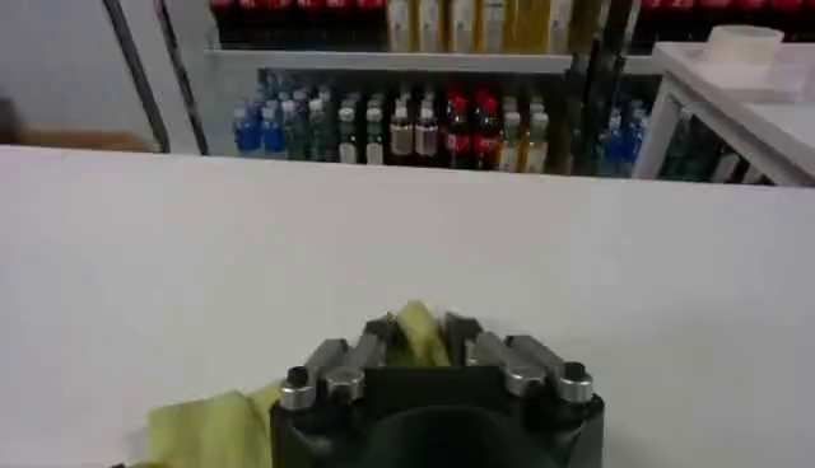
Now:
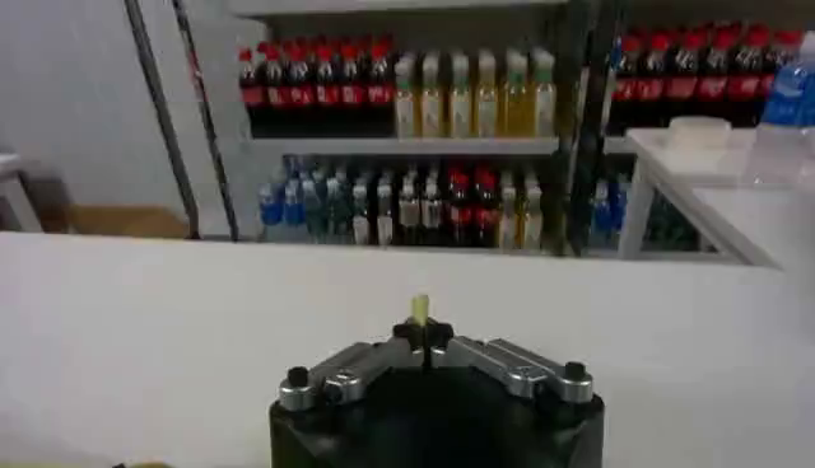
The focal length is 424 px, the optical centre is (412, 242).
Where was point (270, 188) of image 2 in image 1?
[245, 110]
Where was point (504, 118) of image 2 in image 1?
[513, 27]
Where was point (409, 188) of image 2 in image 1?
[402, 112]
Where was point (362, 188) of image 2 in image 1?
[349, 111]
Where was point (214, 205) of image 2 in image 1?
[182, 128]
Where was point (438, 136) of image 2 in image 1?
[437, 50]
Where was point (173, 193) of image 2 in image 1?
[140, 117]
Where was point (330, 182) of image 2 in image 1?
[313, 103]
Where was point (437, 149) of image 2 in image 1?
[434, 65]
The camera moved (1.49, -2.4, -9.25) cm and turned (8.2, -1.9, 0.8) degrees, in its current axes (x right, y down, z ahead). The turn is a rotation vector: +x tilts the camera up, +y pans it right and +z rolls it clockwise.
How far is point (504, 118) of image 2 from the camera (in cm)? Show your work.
Match in image 1: (513, 27)
Lens distortion: small
Corrected for the turn = (513, 27) rotated by (-8.2, 1.9, -0.8) degrees = (519, 96)
Shift in y = 96 - 118 = -22 px
Pixels from centre = 96 - 242 = -146 px
Depth = (focal length * move down - pixels from centre * move ahead) / shift = (424 * (-2.4) - (-146) * (-9.25)) / (-22) = (-1017.6 - 1350.5) / (-22) = -2368.1 / (-22) = 107.6 cm
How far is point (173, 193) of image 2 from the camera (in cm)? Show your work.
Match in image 1: (140, 117)
Lens distortion: small
Corrected for the turn = (140, 117) rotated by (-8.2, 1.9, -0.8) degrees = (166, 186)
Shift in x = 166 - 173 = -7 px, too small to triangulate
Depth by eye ~ 198.0 cm
